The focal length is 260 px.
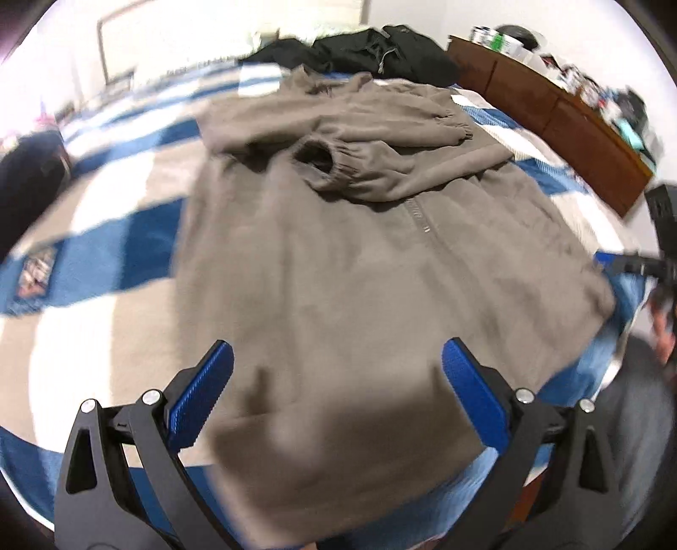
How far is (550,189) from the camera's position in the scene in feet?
1.13

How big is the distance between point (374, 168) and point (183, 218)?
22.3cm

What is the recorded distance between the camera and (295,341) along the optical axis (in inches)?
6.01

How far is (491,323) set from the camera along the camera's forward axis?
0.19 meters

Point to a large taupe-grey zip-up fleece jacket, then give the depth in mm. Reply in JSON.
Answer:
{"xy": [364, 271], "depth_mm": 190}

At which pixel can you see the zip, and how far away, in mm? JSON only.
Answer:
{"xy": [417, 212], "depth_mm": 266}

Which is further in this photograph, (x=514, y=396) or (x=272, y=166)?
(x=272, y=166)

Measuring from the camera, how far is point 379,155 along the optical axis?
290 millimetres

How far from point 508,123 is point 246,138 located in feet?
2.51

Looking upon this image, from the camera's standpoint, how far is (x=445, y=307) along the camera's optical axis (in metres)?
0.19

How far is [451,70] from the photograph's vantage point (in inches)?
22.85

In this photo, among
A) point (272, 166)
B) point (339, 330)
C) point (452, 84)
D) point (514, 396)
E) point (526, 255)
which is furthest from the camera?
point (452, 84)

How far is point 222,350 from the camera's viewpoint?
0.326ft

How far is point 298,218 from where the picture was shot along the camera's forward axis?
0.21 metres

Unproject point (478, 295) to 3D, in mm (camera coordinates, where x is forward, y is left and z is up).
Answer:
(200, -122, -20)

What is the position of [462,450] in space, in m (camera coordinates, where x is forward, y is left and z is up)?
(0.123, -0.081, -0.115)

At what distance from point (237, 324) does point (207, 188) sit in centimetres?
18.5

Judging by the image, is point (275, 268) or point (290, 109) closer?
point (275, 268)

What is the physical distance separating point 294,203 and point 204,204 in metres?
0.11
